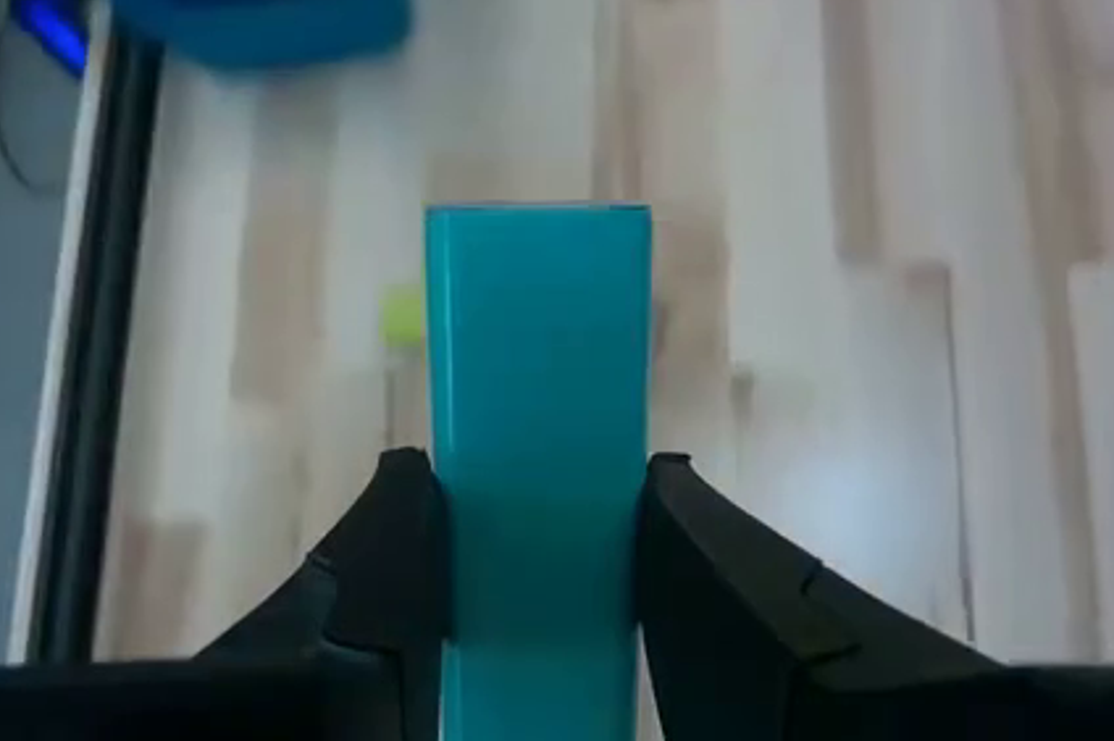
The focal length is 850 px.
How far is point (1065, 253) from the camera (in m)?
0.337
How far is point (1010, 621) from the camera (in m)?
0.315
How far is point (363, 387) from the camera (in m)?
0.376
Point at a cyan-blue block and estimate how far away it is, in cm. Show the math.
Pixel: (534, 269)
Edge pixels: (450, 507), (634, 507)
Apparent span = 634 - 450 = 184 px
Actual span: about 2.1 cm
Distance = focal length * actual span / apparent span = 850 * 2.1 / 184 = 9.7 cm
